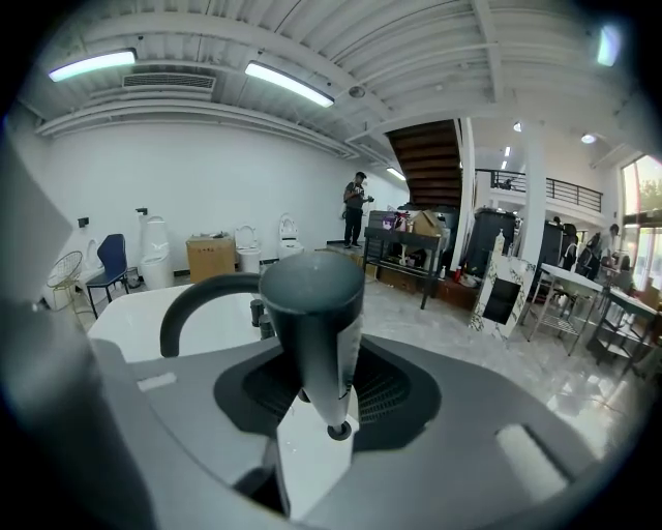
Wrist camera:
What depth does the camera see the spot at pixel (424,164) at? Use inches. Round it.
110 inches

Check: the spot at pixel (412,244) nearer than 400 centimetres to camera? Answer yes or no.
yes

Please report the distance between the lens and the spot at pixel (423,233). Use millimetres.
2046 millimetres

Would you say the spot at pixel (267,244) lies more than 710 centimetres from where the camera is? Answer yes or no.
no

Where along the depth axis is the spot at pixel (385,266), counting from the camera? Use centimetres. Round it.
223 centimetres

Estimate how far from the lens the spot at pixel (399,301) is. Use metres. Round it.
1.93 metres

